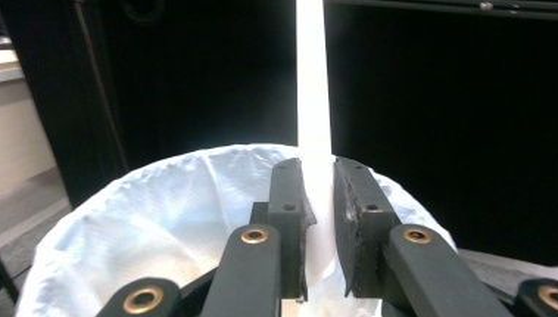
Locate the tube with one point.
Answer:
[314,99]

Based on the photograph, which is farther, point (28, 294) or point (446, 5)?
point (446, 5)

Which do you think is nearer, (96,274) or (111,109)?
(96,274)

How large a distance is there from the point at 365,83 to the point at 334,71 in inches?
4.33

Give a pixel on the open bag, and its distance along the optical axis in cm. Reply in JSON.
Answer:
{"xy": [158, 216], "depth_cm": 25.8}

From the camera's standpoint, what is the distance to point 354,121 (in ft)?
3.70

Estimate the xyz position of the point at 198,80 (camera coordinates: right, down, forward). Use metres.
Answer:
(-0.313, -0.302, 1.246)

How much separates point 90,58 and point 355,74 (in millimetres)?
940

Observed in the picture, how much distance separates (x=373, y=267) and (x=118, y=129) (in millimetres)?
1448

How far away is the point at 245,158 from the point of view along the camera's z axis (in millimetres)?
295

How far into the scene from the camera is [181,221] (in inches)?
11.16

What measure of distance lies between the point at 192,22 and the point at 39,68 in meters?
0.51

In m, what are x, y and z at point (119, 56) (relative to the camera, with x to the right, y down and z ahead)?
(-0.617, -0.394, 1.251)

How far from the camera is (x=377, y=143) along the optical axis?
3.733 ft

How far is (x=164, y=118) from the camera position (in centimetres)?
136.9

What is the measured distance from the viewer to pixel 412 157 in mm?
1120

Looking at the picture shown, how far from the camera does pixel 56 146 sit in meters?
1.17

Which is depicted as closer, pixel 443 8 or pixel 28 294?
pixel 28 294

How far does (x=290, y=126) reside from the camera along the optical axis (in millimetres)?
1214
